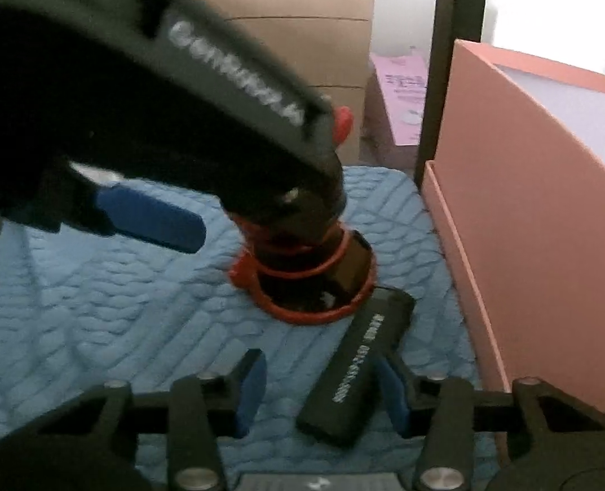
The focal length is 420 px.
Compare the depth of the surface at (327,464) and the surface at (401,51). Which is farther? It's the surface at (401,51).
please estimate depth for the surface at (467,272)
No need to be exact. That's 20 cm.
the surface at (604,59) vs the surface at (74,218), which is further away Probably the surface at (604,59).
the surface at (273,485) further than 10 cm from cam no
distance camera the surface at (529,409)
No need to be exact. About 7 cm from the camera.
